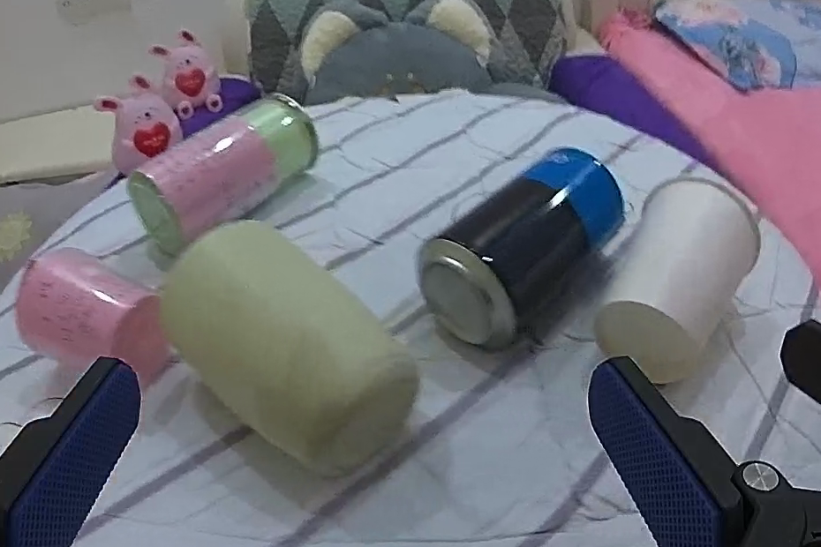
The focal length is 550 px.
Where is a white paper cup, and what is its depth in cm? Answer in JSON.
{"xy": [693, 247], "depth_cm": 21.3}
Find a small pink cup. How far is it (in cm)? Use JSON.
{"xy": [75, 310], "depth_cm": 23.6}
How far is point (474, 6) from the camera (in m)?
0.995
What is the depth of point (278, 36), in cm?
108.6
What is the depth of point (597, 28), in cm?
116.0
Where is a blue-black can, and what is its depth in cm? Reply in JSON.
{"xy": [502, 263], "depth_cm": 24.1}
